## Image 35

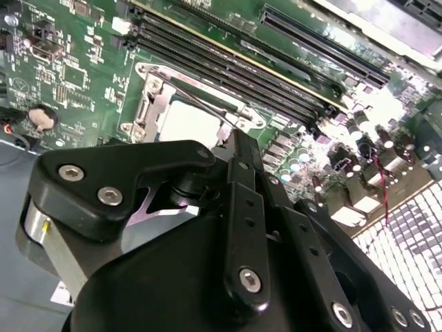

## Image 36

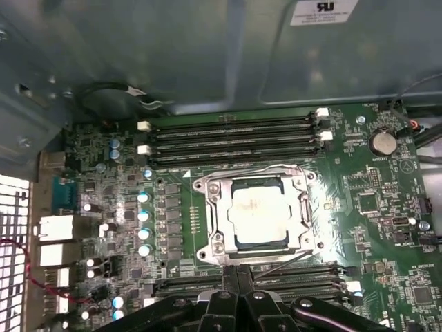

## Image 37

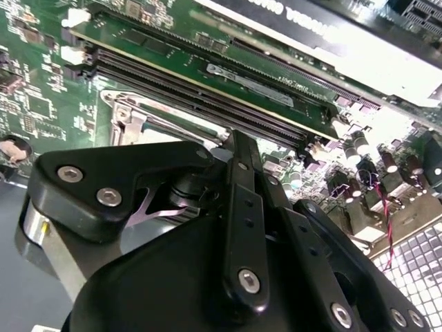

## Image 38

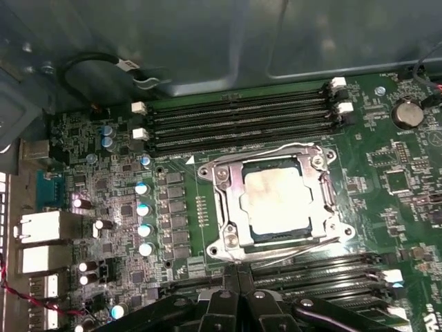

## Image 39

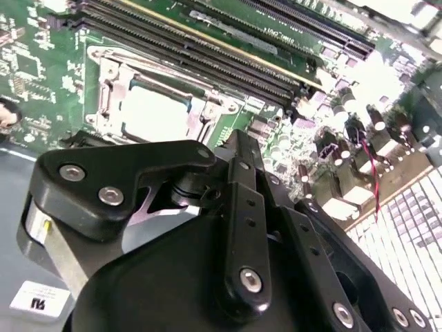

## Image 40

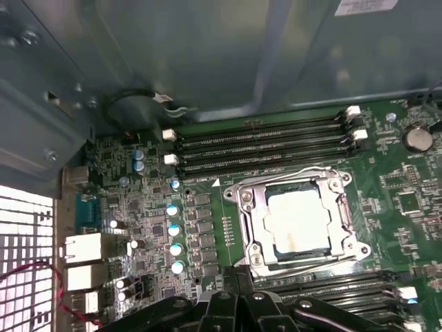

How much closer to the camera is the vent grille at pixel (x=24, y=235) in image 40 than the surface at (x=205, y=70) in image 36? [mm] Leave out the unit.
37

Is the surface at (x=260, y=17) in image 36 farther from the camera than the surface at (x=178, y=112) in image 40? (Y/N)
N

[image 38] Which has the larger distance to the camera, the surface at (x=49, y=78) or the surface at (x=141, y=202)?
surface at (x=141, y=202)

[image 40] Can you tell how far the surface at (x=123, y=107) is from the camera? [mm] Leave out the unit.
189

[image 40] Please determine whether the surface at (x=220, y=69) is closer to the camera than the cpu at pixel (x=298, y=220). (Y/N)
Y

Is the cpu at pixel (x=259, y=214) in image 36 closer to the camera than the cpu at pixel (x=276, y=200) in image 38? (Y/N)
N

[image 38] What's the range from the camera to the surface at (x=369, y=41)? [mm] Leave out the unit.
183

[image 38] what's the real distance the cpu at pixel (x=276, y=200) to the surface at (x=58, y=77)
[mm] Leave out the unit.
158

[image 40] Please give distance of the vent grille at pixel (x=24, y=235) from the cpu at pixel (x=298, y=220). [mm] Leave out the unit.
174

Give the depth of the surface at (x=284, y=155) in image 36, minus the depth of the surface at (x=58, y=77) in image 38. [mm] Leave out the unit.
72

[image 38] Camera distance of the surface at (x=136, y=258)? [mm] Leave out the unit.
188

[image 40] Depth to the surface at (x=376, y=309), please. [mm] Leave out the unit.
190

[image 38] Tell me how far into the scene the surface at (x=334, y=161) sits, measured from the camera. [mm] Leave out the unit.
204

